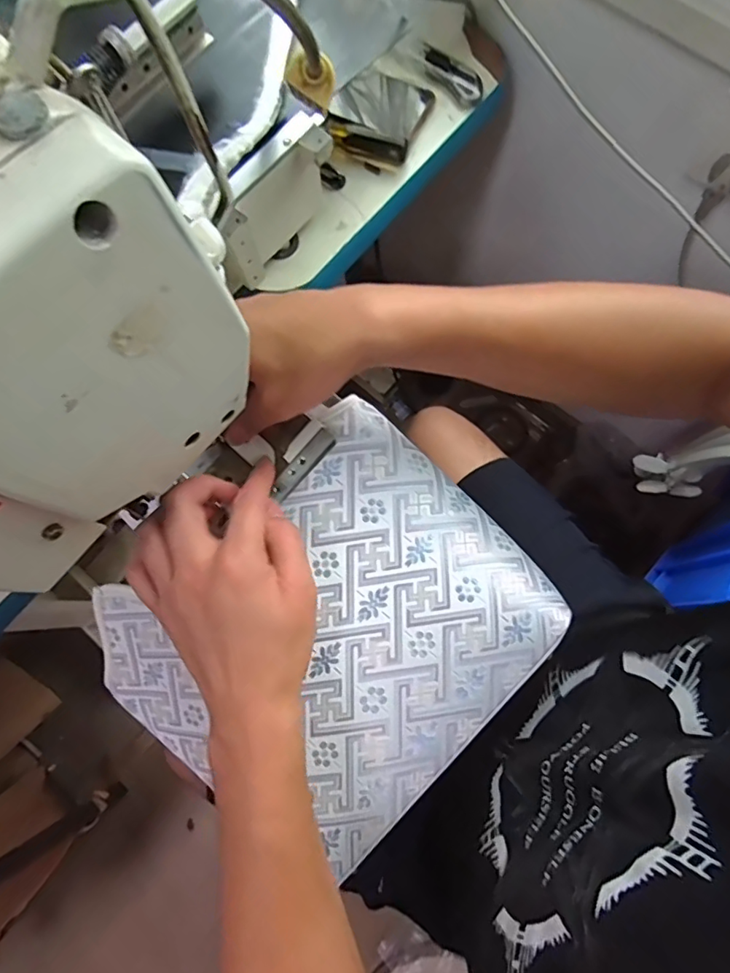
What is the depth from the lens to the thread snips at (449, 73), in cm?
58.5
